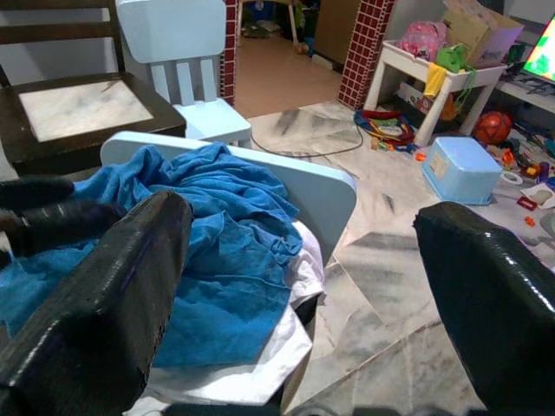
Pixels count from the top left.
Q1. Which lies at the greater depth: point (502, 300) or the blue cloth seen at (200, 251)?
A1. The blue cloth seen at (200, 251)

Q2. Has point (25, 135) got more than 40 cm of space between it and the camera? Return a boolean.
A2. True

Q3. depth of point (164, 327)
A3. 8.6 cm

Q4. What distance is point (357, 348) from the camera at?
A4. 101.6 cm

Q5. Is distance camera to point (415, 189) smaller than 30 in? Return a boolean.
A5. False

